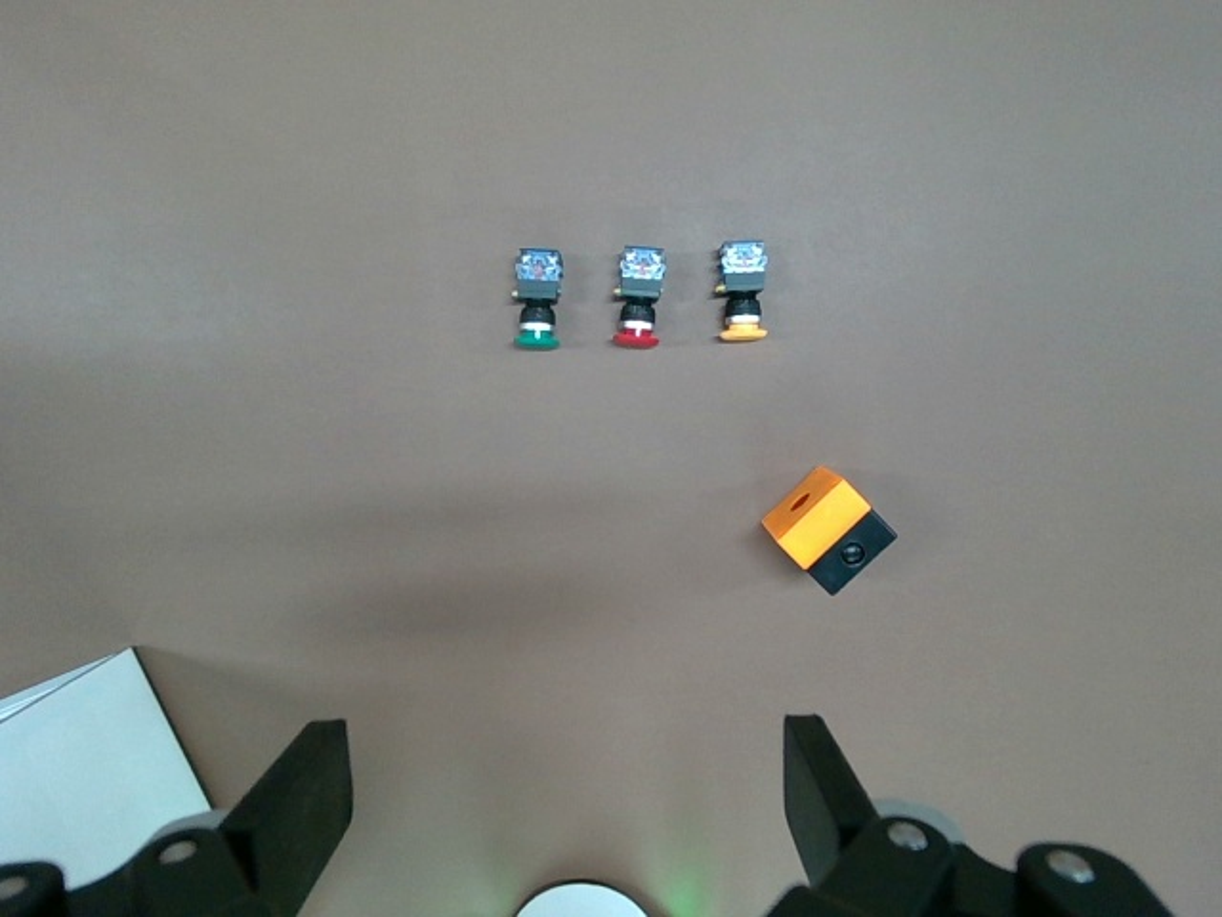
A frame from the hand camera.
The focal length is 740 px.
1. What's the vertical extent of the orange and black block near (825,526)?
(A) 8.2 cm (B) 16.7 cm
(A)
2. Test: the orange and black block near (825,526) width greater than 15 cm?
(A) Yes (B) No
(B)
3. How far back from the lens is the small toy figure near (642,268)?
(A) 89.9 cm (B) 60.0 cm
(B)
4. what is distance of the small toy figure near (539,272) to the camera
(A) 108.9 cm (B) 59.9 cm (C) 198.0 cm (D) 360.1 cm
(B)
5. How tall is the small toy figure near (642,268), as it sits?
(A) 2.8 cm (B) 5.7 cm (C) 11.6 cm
(A)
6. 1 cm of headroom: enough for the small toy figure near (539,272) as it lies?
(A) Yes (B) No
(B)
